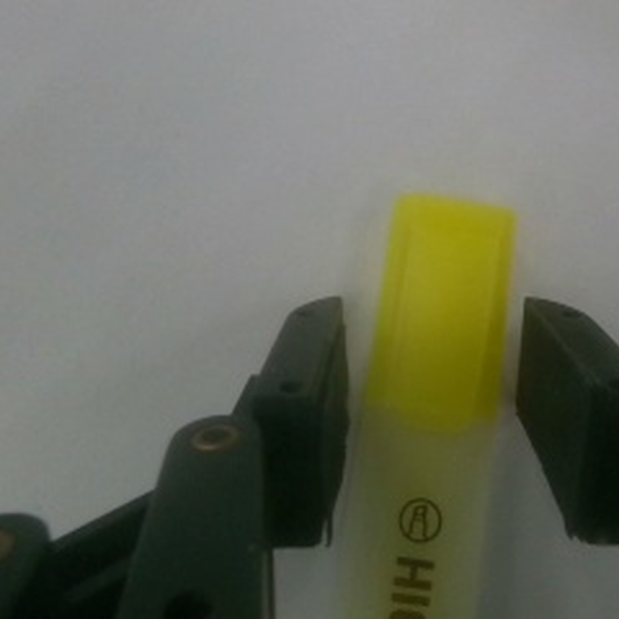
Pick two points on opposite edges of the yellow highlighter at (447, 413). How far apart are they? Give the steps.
True size ≈ 2.1 cm
Endpoints: (365, 404), (493, 419)
Apparent size = √((493 − 365)² + (419 − 404)²) = 129 px
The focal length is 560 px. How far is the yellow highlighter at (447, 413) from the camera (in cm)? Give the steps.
Distance = focal length × true size / apparent size = 560 × 2.1 / 129 = 9.1 cm
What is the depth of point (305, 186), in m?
0.12
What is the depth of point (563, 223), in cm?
11.7
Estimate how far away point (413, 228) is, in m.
0.10
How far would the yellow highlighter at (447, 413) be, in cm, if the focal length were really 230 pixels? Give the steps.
Distance = focal length × true size / apparent size = 230 × 2.1 / 129 = 3.7 cm
